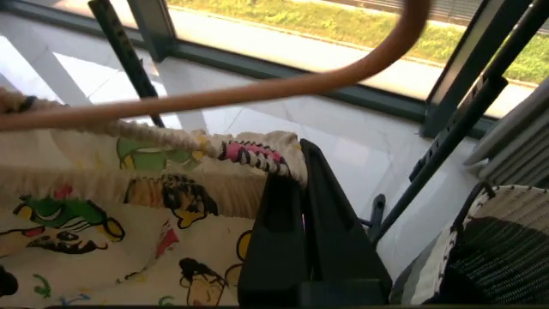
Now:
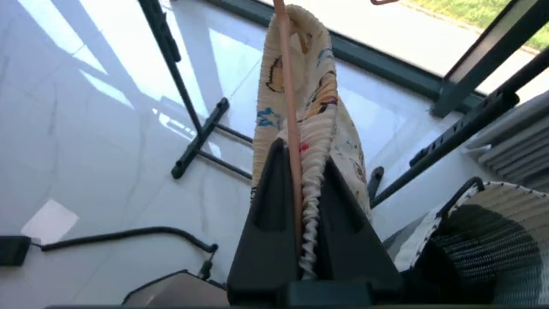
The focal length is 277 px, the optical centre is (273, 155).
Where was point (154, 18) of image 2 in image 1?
[132, 62]
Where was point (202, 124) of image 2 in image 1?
hidden
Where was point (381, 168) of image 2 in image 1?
[382, 196]
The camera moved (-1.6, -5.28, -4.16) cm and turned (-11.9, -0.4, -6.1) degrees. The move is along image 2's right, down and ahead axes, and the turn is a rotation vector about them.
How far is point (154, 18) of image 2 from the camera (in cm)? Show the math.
Match in image 1: (132, 62)
Lens distortion: small
With the camera's turn undone = (132, 62) rotated by (11.9, 0.4, 6.1) degrees = (135, -24)
Disparity in y = -24 − 18 = -42 px
Pixels from centre = -24 − 155 = -179 px
Depth = (focal length × move down − pixels from centre × move ahead) / disparity = (277 × (-5.28) − (-179) × (-4.16)) / (-42) = (-1462.56 − 744.64) / (-42) = -2207.2 / (-42) = 52.6 cm
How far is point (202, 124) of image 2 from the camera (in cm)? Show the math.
Match in image 1: hidden, so can't triangulate
Estimated depth ≈ 94.1 cm
